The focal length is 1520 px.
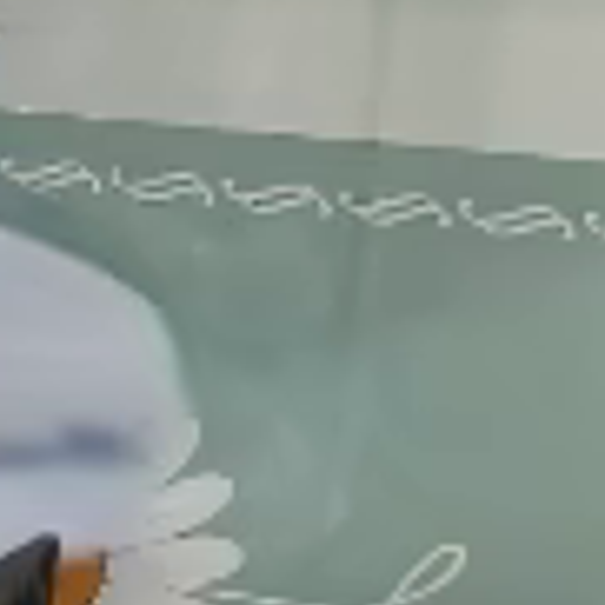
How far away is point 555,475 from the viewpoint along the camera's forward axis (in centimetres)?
42.4

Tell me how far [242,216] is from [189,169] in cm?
2.2

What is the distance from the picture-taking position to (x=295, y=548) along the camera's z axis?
1.436 feet

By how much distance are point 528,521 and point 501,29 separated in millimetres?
141

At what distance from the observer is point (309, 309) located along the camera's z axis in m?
0.445

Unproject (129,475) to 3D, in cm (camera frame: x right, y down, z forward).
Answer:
(-5.1, 5.1, 45.1)

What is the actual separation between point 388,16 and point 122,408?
0.140 m

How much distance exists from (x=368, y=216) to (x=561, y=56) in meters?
0.072

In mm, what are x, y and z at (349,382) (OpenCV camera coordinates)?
(13, 23, 441)

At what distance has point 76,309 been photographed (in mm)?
460

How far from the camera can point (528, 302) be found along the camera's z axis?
43.1cm

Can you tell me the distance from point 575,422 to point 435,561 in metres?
0.056

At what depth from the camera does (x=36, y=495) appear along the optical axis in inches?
17.95

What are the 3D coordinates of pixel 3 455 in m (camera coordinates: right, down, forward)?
(-0.090, 0.046, 0.459)

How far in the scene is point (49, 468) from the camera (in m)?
0.456

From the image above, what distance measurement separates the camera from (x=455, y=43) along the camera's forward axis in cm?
44.3

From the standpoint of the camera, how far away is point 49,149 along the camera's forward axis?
466 millimetres
